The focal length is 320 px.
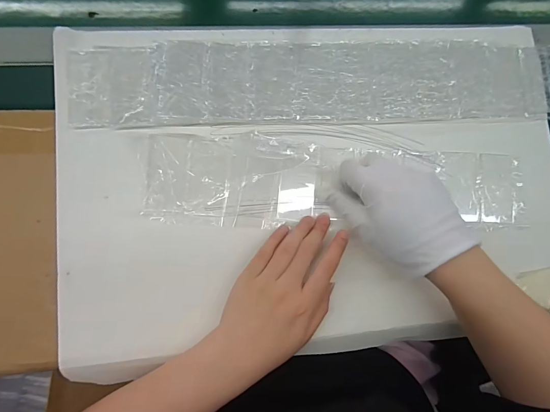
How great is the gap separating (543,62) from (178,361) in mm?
531

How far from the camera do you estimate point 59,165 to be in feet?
1.102

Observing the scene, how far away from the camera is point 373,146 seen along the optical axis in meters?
0.359

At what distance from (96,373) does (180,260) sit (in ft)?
0.464

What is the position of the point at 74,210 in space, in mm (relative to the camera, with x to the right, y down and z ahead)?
(-199, 5, 330)

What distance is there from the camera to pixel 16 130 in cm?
33.6

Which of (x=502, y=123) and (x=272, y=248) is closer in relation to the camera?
(x=272, y=248)

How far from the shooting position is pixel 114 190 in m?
0.336

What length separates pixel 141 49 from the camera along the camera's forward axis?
34.4cm

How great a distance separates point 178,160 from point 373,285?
24.4 centimetres

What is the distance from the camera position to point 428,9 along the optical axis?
39.3 centimetres

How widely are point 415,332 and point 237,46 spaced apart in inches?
14.46

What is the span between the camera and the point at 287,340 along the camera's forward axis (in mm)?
289

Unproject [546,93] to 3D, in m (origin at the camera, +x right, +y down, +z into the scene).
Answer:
(0.330, -0.136, 0.380)

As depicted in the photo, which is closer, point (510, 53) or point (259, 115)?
point (259, 115)

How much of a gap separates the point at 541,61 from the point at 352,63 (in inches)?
9.58

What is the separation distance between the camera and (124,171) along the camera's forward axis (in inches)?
13.26

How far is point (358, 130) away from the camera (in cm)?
36.0

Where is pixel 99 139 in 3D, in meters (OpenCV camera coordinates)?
(-0.179, -0.067, 0.337)

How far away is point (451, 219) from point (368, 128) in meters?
0.137

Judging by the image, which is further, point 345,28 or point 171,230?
point 345,28
